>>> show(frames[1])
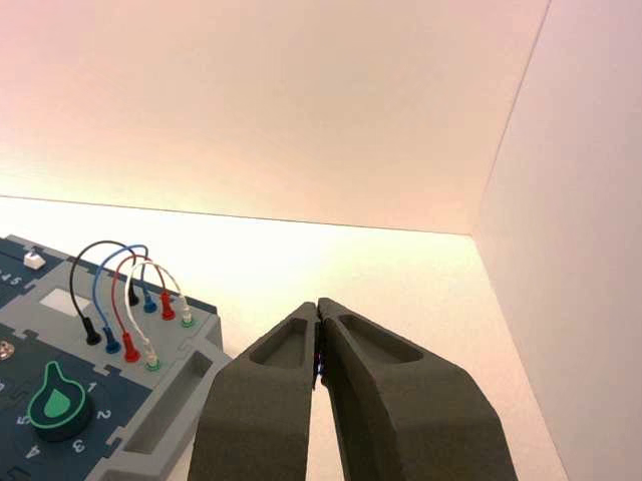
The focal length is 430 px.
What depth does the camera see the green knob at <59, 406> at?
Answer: 311 millimeters
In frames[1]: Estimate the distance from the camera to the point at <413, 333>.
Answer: 548 millimeters
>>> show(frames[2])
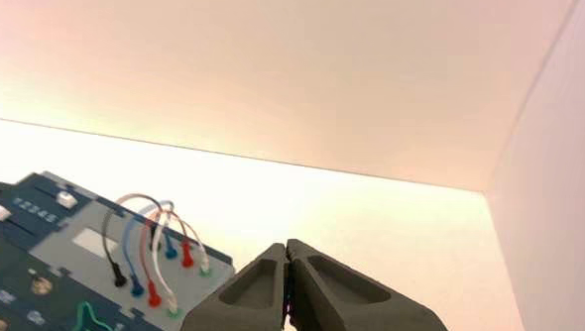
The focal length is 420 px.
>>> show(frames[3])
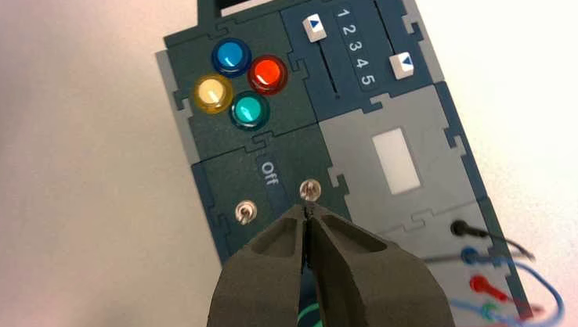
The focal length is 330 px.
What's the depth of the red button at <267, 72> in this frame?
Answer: 263 millimeters
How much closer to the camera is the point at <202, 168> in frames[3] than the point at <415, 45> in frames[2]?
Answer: 332 millimeters
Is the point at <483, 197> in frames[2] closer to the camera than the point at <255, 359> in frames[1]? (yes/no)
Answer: no
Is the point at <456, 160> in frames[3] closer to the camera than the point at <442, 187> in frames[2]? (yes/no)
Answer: yes
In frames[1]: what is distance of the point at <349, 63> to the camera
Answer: 580 millimeters
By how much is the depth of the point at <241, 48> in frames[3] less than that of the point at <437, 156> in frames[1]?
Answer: 389 millimeters
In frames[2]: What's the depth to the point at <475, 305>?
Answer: 547 millimeters
